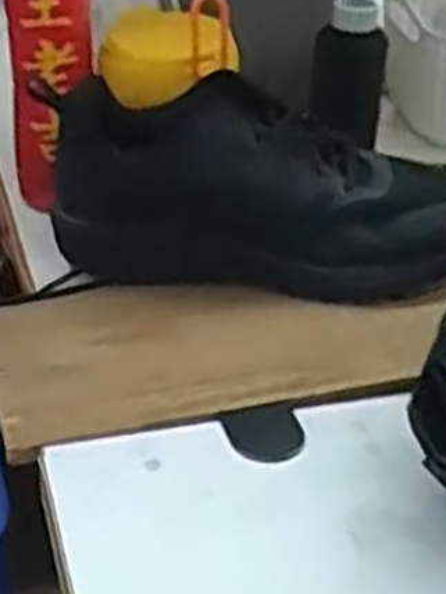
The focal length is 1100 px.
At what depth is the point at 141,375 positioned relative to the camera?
2.004ft

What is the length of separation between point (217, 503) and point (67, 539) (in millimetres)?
78

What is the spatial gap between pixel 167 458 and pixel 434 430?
0.476ft

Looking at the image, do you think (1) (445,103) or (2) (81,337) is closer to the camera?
(2) (81,337)

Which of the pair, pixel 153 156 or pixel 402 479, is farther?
pixel 153 156

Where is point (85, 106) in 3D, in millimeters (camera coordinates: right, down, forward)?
(-88, -121, 710)

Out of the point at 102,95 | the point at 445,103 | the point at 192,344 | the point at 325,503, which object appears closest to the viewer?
the point at 325,503

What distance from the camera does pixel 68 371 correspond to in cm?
62.3

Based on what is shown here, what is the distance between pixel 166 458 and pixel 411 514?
0.126 meters

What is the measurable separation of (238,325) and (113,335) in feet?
0.243

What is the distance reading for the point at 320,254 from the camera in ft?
2.268

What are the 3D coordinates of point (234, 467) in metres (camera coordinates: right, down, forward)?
(0.006, 0.088, 0.567)

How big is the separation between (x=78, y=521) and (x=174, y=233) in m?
0.220

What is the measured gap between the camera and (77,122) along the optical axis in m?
0.716

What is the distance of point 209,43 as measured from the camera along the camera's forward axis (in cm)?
73.3

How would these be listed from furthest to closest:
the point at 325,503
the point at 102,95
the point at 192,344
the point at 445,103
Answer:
the point at 445,103, the point at 102,95, the point at 192,344, the point at 325,503

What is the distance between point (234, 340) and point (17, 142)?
0.245 metres

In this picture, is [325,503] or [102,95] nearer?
[325,503]

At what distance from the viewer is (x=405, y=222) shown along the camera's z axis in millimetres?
676

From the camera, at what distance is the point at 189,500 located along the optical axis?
55.2cm

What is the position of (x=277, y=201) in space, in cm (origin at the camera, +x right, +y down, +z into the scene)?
(3.2, -5.7, 68.2)

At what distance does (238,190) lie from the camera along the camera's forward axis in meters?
0.683

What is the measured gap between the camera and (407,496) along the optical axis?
1.786 ft
